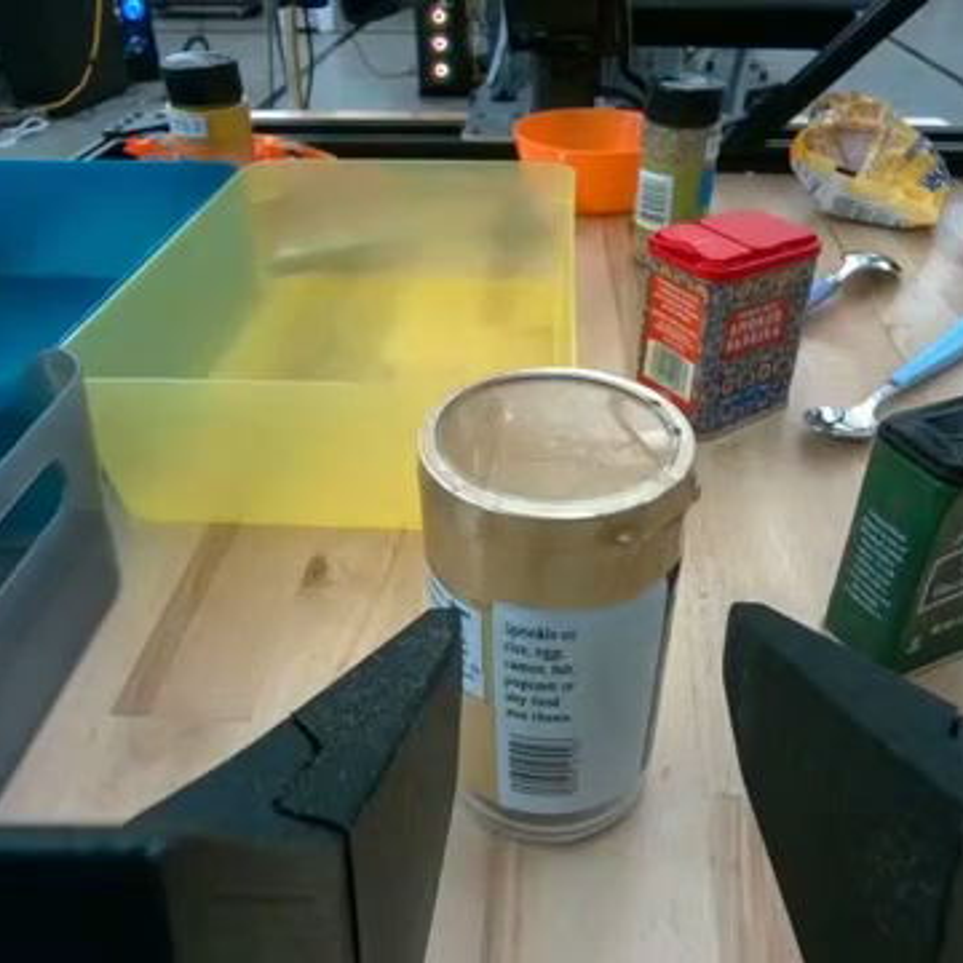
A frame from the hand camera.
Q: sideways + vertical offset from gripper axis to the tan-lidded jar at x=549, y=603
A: Left: 0.004 metres, down: 0.025 metres.
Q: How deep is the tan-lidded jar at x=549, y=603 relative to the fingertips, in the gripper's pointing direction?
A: 0.060 metres.
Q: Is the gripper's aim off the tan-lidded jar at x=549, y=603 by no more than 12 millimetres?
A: No.
